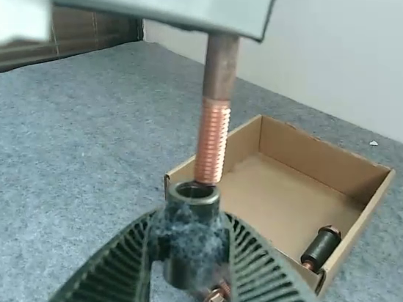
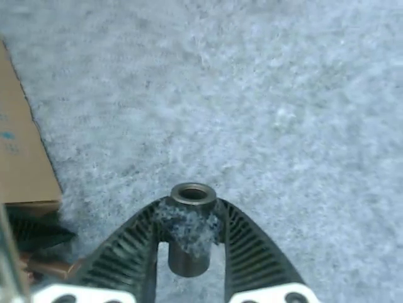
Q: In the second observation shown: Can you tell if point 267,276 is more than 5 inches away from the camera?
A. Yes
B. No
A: B
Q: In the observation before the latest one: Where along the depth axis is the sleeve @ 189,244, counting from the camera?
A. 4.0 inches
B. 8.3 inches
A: A
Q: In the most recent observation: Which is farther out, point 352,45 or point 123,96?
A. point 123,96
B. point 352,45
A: A
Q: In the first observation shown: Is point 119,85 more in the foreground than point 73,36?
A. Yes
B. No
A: A
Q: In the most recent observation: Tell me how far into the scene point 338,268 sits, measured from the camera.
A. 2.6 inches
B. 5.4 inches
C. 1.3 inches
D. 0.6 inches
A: B
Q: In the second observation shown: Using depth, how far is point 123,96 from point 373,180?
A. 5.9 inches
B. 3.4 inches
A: A
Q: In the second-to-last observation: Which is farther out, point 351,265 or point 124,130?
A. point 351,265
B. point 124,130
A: B
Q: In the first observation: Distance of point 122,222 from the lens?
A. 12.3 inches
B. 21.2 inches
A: A
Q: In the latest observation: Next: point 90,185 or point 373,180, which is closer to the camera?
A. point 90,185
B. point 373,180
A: B
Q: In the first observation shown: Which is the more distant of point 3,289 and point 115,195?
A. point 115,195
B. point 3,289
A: A
